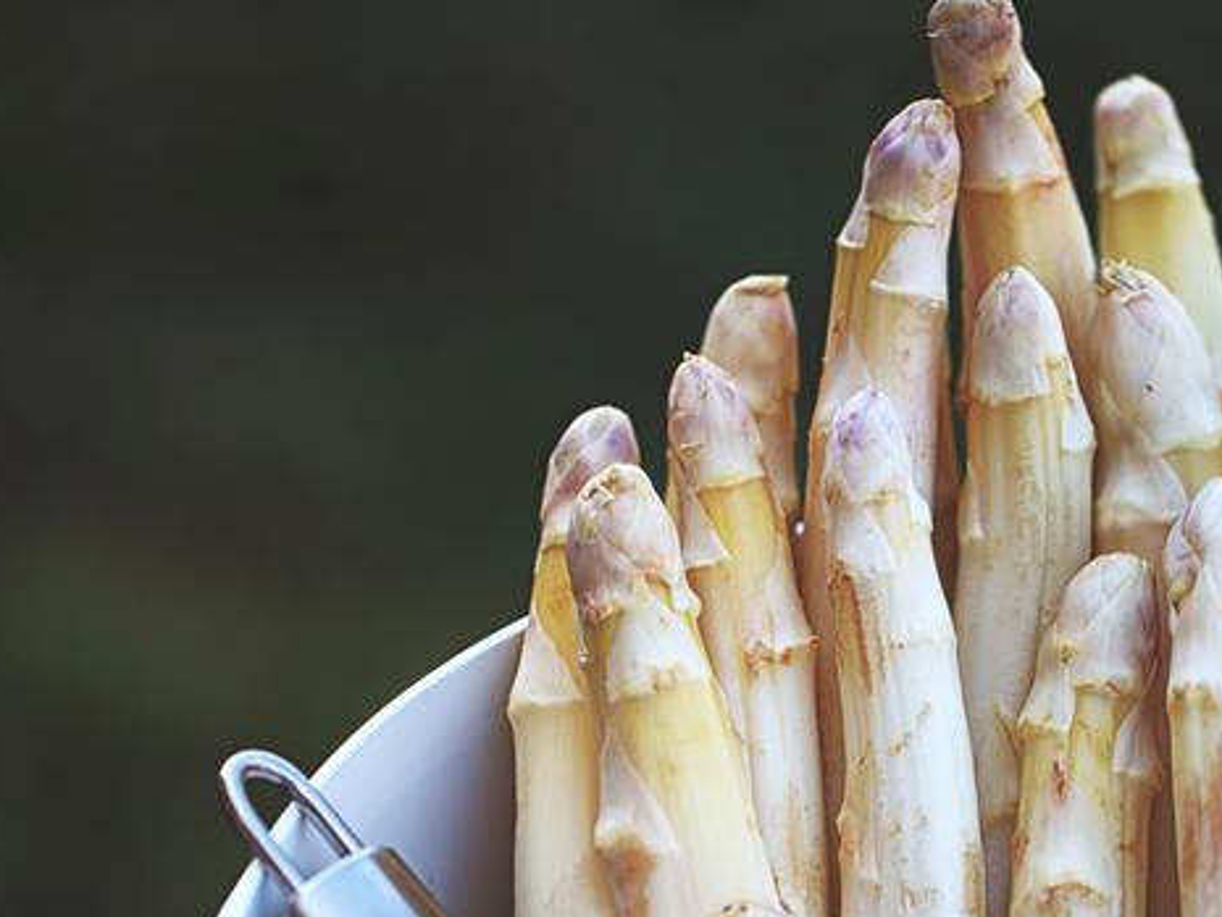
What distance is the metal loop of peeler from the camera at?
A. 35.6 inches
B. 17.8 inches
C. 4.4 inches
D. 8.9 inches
B
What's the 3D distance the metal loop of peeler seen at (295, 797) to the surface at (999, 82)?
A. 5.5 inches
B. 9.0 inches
A
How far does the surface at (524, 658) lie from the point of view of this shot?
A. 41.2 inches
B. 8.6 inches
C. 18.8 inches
C
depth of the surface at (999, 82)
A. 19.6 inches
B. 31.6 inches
A
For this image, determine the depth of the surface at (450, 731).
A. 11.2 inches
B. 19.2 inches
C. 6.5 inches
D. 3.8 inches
B
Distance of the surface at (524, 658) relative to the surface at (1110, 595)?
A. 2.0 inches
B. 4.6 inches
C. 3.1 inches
C
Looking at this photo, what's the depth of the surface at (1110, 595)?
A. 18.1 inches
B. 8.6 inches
A
